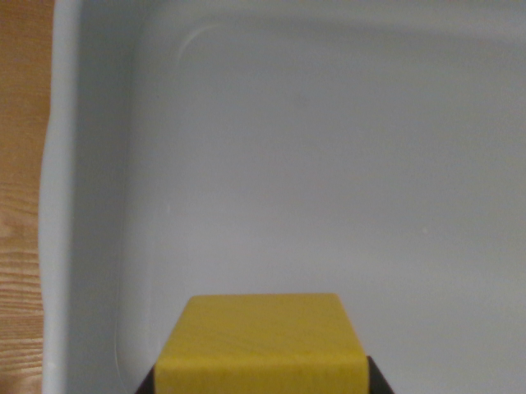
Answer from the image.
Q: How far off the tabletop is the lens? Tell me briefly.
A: The camera is at 452 mm.
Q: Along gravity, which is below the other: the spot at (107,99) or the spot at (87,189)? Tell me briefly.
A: It's the spot at (107,99).
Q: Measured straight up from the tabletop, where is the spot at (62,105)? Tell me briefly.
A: It's 106 mm up.
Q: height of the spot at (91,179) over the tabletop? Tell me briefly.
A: It's 69 mm up.
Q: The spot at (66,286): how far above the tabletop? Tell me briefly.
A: Its height is 99 mm.
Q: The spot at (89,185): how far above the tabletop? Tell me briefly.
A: Its height is 71 mm.
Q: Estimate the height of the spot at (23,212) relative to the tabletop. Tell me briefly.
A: Its height is 0 mm.
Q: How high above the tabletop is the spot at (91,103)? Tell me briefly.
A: Its height is 74 mm.
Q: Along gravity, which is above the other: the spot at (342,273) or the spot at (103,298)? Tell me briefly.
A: It's the spot at (103,298).
